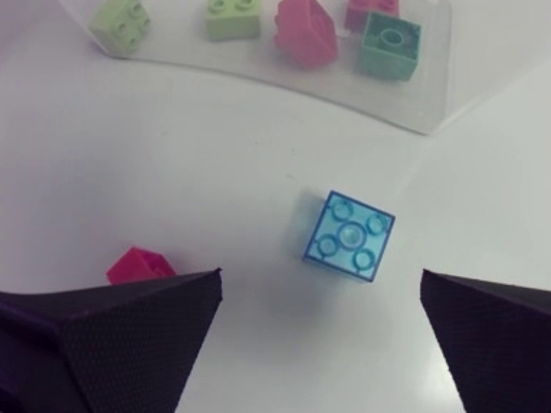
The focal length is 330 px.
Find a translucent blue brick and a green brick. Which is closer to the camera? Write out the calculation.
Translucent blue brick: at (348, 239), depth ≈ 13.8 cm
Green brick: at (233, 7), depth ≈ 11.3 cm
Depths: 11.3 < 13.8
Closer to the camera: green brick
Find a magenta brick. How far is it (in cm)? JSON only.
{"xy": [304, 38], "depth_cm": 12.5}
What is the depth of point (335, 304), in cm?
14.8
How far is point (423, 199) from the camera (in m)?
0.17
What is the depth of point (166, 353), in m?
0.07
